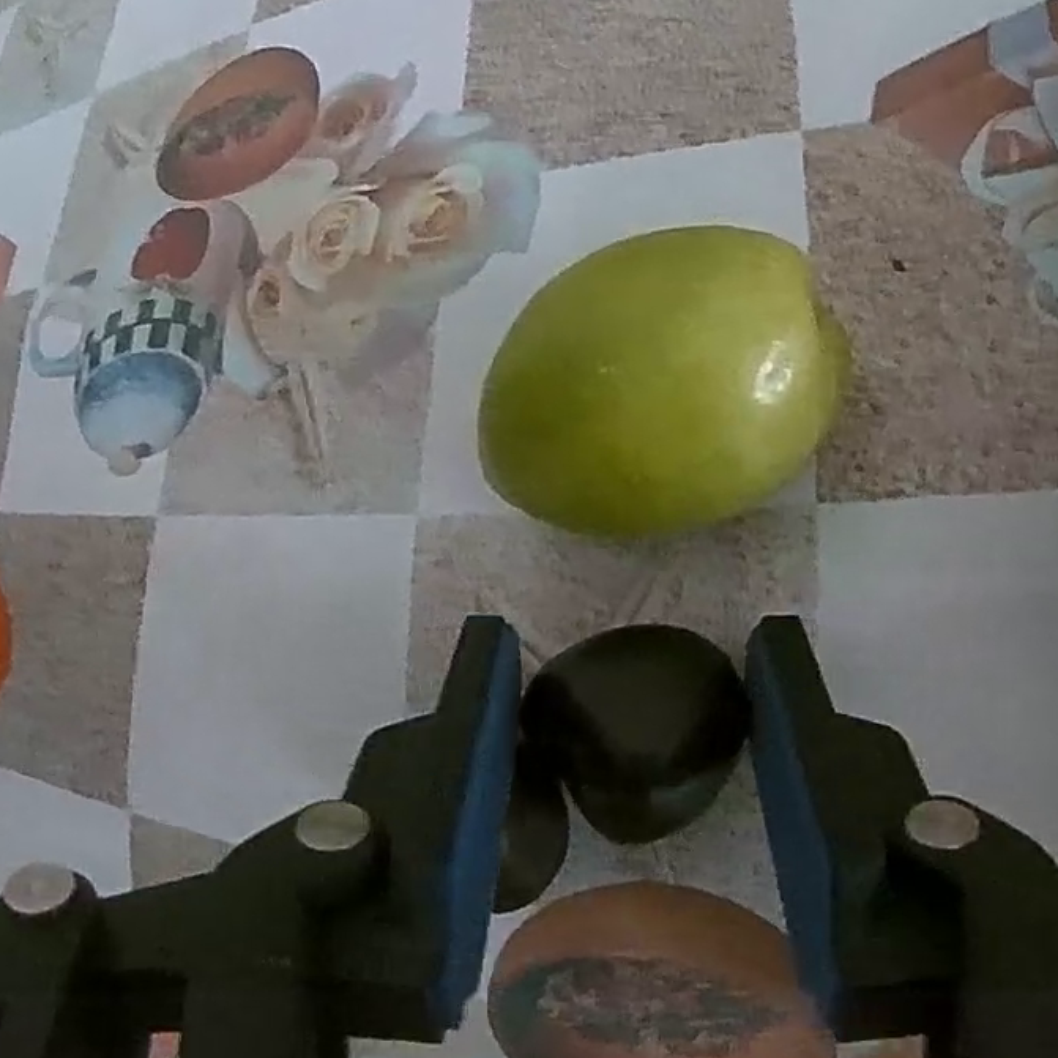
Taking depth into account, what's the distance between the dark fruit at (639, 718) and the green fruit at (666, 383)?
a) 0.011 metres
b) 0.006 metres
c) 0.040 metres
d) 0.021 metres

c

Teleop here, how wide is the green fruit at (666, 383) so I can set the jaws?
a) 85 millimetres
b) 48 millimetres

b

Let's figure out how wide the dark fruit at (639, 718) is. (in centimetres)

2.6 centimetres

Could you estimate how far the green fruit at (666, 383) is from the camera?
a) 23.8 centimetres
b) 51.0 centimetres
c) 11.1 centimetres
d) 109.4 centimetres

c

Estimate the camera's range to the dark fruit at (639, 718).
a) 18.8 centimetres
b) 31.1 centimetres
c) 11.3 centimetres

c

